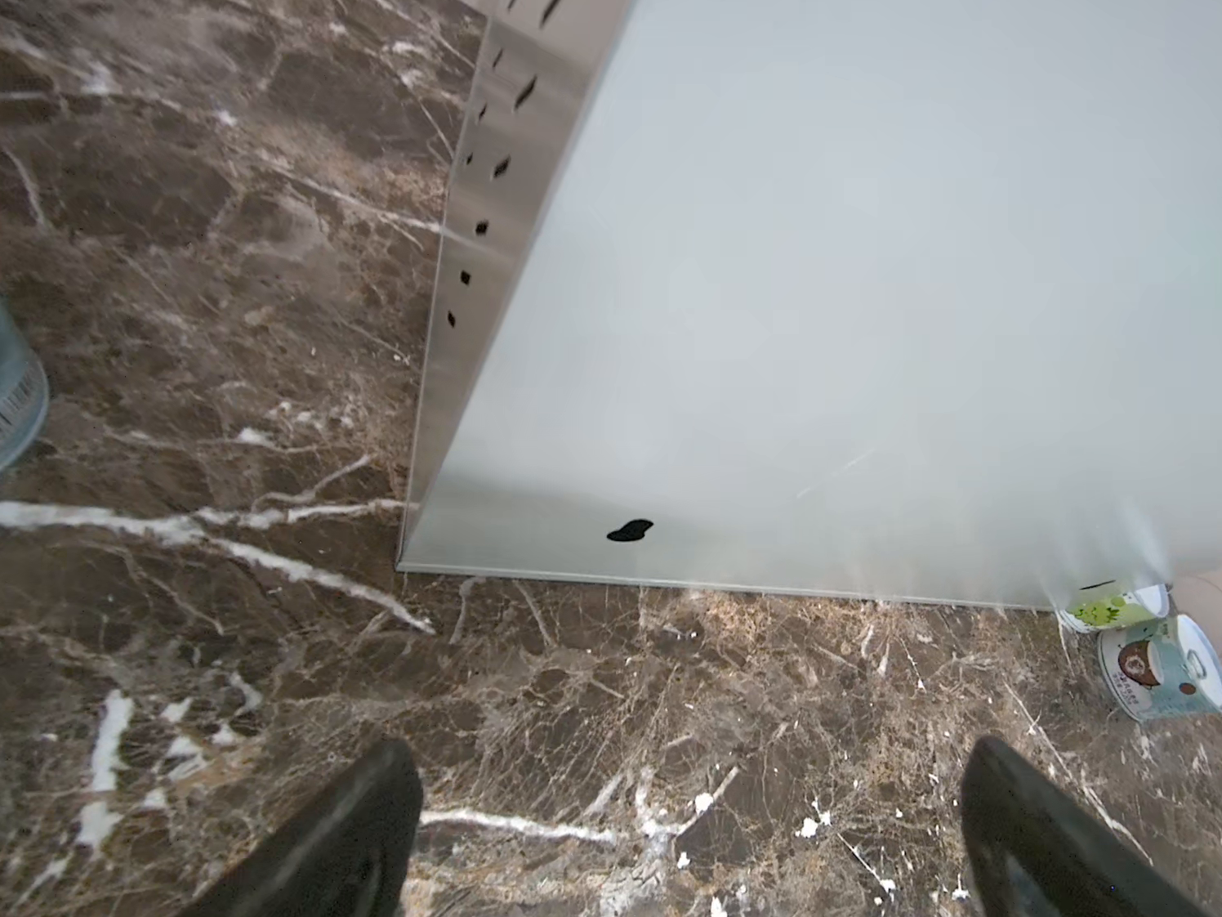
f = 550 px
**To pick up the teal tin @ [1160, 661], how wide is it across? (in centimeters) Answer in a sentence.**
The teal tin @ [1160, 661] has a width of 9.5 cm.

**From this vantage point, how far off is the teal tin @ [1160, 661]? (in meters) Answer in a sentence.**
The camera sees the teal tin @ [1160, 661] at a depth of 0.461 m.

